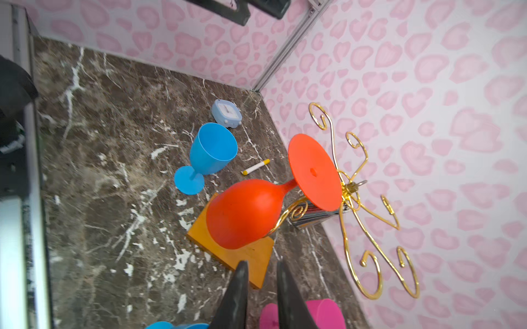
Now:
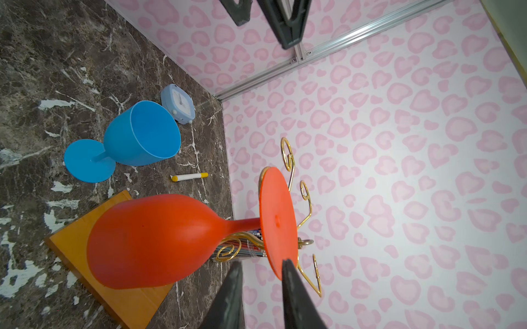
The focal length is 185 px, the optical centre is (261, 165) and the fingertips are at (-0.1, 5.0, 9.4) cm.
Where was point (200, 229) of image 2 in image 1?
[265, 196]
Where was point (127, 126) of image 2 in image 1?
[200, 148]
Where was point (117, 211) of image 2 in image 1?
[214, 202]
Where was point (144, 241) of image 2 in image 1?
[234, 213]
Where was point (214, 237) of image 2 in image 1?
[276, 199]
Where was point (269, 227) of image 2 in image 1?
[304, 178]
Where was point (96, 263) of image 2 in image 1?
[217, 235]
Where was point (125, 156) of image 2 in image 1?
[206, 168]
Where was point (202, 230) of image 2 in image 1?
[266, 197]
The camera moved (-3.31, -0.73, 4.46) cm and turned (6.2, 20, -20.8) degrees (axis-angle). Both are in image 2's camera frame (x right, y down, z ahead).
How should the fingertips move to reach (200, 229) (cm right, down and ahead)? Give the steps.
Same point in image 1: (265, 196)
Lens distortion: small
Corrected for the turn = (265, 196) rotated by (-6.2, -20, 20.8) degrees = (182, 207)
Disparity in y = 207 − 229 = -22 px
Pixels from centre = 207 − 165 = 42 px
Depth = (focal length × move down − pixels from centre × move ahead) ÷ disparity = (185 × (-0.73) − 42 × 4.46) ÷ (-22) = (-135.05 − 187.32) ÷ (-22) = -322.37 ÷ (-22) = 14.7 cm
Right of the camera ≈ -4.9 cm
Down from the camera ≈ 4.7 cm
Offset = (right, down, depth) − fingertips = (-4.9, 4.7, 14.7) − (-0.1, 5.0, 9.4) = (-4.8, -0.3, 5.3) cm
Between the fingers? no
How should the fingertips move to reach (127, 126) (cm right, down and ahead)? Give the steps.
Same point in image 1: (200, 148)
Lens distortion: small
Corrected for the turn = (200, 148) rotated by (-6.2, -20, 20.8) degrees = (127, 129)
Disparity in y = 129 − 126 = 3 px, too small to triangulate
Depth ≈ 23.9 cm
Right of the camera ≈ -17.4 cm
Down from the camera ≈ -4.7 cm
Offset = (right, down, depth) − fingertips = (-17.4, -4.7, 23.9) − (-0.1, 5.0, 9.4) = (-17.3, -9.7, 14.5) cm
Between the fingers? no
